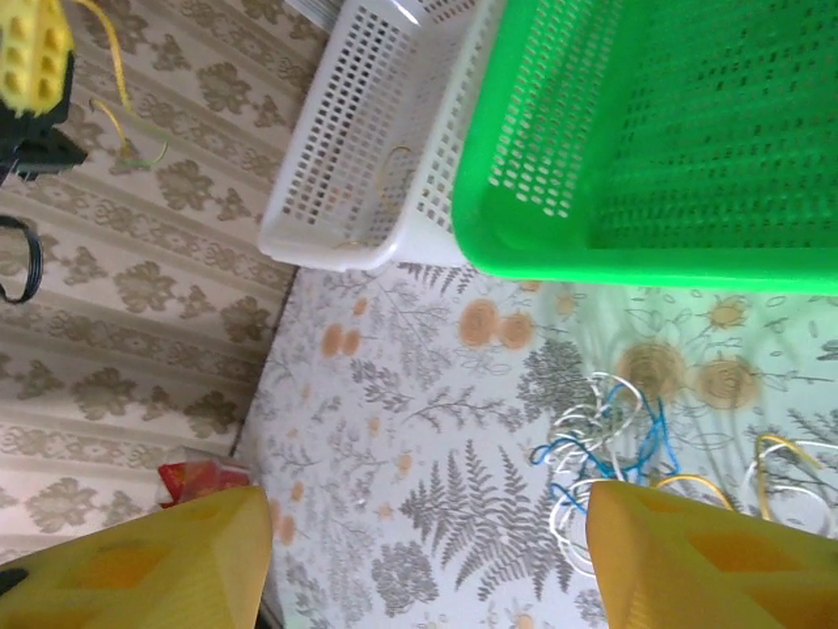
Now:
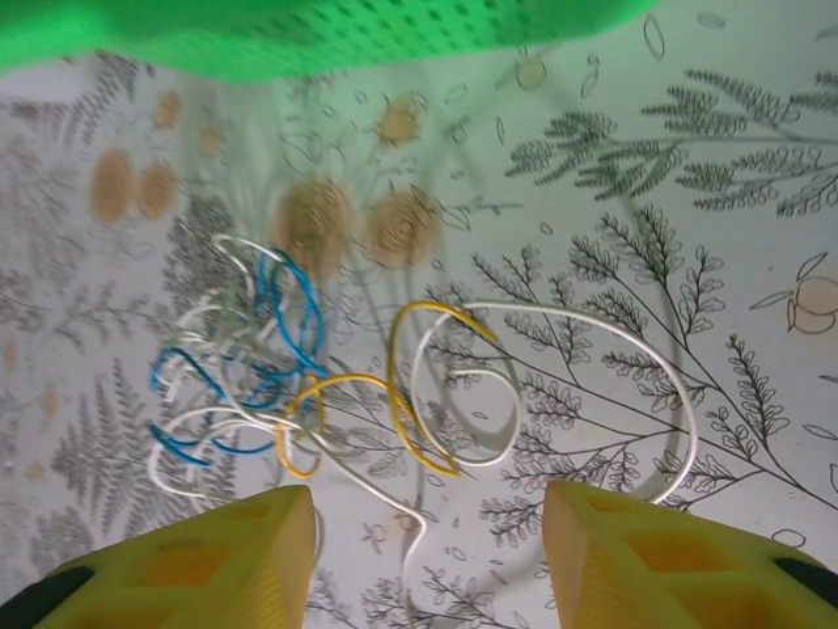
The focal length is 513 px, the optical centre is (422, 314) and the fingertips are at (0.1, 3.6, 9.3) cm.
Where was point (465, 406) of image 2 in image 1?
[781, 513]
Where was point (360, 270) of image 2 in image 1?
[691, 406]
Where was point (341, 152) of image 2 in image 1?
[677, 326]
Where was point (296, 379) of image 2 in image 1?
[632, 474]
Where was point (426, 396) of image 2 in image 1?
[747, 501]
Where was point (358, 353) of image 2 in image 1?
[686, 463]
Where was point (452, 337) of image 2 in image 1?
[770, 462]
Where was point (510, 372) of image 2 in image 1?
[822, 494]
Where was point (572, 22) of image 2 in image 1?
out of view
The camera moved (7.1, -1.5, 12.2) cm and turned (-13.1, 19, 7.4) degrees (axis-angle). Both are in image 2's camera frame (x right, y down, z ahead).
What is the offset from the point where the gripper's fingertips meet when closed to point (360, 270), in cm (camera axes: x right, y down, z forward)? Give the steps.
Same point in image 1: (691, 406)
Lens distortion: small
Without the rotation = (691, 406) rotated by (13.1, -19, -7.4) degrees = (500, 263)
Disparity in x = 500 - 360 = 140 px
Pixels from centre = 500 - 422 = 78 px
Depth = (focal length * move right - pixels from centre * move ahead) / disparity = (513 * 7.1 - 78 * 12.2) / 140 = (3642.3 - 951.6) / 140 = 2690.7 / 140 = 19.2 cm
Right of the camera = (x - centre x) * depth / focal length = (360 - 422) * 19.2 / 513 = -2.3 cm
Down from the camera = (y - centre y) * depth / focal length = (270 - 314) * 19.2 / 513 = -1.6 cm
Offset = (right, down, depth) - fingertips = (-2.3, -1.6, 19.2) - (0.1, 3.6, 9.3) = (-2.4, -5.2, 9.9) cm
Between the fingers? no
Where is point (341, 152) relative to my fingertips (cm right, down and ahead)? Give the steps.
Same point in image 1: (677, 326)
Lens distortion: small
Without the rotation = (677, 326) rotated by (13.1, -19, -7.4) degrees = (485, 191)
Disparity in x = 485 - 341 = 144 px
Pixels from centre = 485 - 422 = 63 px
Depth = (focal length * move right - pixels from centre * move ahead) / disparity = (513 * 7.1 - 63 * 12.2) / 144 = (3642.3 - 768.6) / 144 = 2873.7 / 144 = 20.0 cm
Right of the camera = (x - centre x) * depth / focal length = (341 - 422) * 20.0 / 513 = -3.2 cm
Down from the camera = (y - centre y) * depth / focal length = (152 - 314) * 20.0 / 513 = -6.3 cm
Offset = (right, down, depth) - fingertips = (-3.2, -6.3, 20.0) - (0.1, 3.6, 9.3) = (-3.3, -9.9, 10.7) cm
Between the fingers? no
